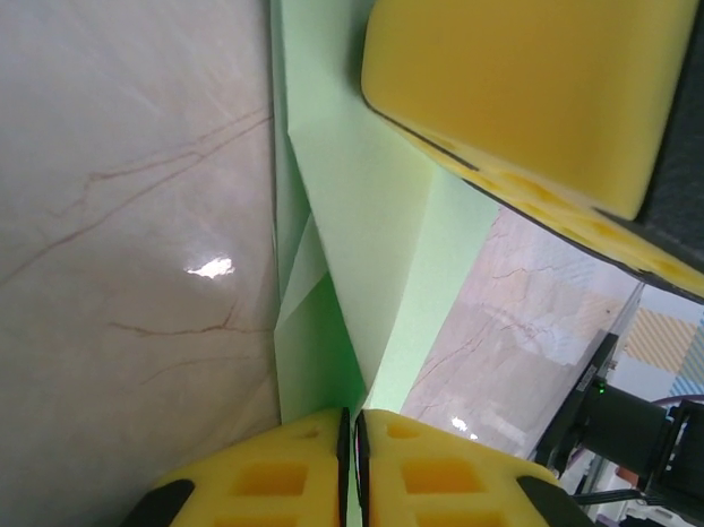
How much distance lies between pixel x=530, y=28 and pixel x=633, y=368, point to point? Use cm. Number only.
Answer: 77.1
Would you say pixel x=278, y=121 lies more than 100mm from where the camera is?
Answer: No
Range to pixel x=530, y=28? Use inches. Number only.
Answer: 1.9
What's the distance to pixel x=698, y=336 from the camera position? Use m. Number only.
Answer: 0.611
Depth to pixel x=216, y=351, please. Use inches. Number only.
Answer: 2.5
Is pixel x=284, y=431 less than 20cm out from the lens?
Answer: Yes
